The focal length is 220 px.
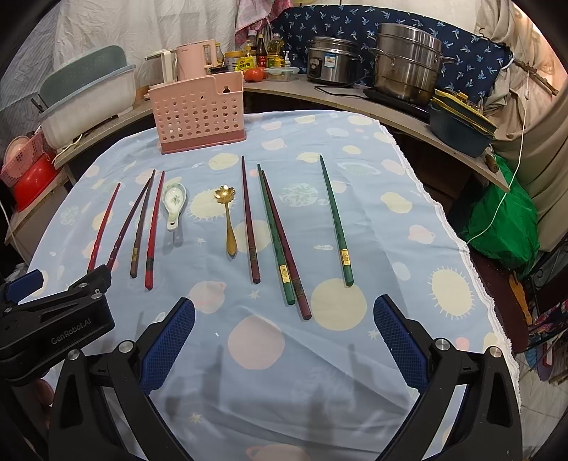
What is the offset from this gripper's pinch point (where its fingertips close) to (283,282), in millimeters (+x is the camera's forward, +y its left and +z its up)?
(76, 3, -5)

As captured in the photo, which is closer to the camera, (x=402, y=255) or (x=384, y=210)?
(x=402, y=255)

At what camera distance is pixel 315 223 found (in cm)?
26.0

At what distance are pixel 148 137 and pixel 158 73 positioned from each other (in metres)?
0.574

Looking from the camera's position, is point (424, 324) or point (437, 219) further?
point (437, 219)

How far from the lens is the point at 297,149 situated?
1.227 feet

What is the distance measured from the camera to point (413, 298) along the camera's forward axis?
187 mm

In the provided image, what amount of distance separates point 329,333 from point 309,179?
0.222 metres

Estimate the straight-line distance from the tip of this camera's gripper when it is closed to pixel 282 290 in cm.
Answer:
7.7

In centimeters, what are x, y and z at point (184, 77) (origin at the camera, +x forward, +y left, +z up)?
(73.1, 46.5, 74.3)

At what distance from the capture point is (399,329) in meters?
0.082

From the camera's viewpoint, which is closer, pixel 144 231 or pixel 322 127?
pixel 144 231

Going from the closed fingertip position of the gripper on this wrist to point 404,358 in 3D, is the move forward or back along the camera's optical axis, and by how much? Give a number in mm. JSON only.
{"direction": "back", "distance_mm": 56}

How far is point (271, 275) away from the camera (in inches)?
8.51

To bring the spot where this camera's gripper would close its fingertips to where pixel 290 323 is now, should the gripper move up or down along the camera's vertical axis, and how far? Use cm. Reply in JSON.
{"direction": "down", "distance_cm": 3.7}

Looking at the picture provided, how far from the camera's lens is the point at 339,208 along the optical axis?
0.902 ft

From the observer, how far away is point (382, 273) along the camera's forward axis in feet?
0.686

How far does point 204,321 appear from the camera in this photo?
180mm

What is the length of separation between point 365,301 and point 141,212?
1.041 feet

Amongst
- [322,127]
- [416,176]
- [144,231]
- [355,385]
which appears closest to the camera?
[355,385]

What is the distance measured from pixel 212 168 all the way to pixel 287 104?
0.623 meters

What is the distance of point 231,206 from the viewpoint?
0.930 feet

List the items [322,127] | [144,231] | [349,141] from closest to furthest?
[144,231]
[349,141]
[322,127]

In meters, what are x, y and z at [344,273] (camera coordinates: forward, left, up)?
(0.213, -0.059, -0.034)

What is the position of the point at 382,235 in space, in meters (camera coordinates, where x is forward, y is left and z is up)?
(0.241, -0.114, 0.004)

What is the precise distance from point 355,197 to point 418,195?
0.116 meters

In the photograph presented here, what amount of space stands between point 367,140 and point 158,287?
0.444 m
